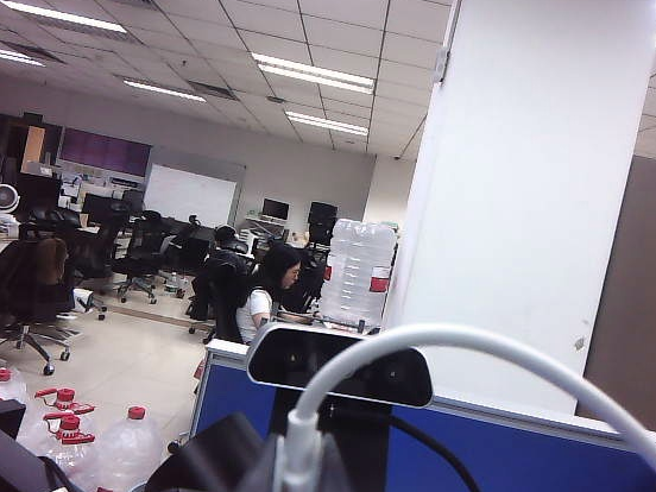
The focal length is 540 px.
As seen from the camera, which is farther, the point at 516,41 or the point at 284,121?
the point at 284,121

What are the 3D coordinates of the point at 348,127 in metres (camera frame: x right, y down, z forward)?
(0.192, -1.091, 4.959)

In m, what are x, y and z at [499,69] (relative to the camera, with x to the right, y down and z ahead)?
(0.539, -0.554, 1.675)

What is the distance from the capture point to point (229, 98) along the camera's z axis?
5141 millimetres

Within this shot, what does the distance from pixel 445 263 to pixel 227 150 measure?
3.841 m

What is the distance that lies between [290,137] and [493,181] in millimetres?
3632

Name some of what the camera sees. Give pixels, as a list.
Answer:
- cord (496, 352)

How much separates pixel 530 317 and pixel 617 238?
0.346 meters

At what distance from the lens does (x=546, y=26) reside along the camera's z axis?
64.83 inches

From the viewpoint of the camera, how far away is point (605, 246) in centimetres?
160.8

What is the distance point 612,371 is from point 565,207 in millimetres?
510

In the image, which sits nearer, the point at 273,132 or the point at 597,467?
the point at 597,467

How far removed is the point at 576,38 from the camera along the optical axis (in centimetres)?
163.0

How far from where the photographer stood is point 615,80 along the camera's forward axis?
63.37 inches

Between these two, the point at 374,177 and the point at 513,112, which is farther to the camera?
the point at 374,177

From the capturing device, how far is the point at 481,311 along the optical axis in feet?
5.482

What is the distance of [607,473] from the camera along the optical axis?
2.056 ft

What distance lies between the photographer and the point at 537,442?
0.624 meters
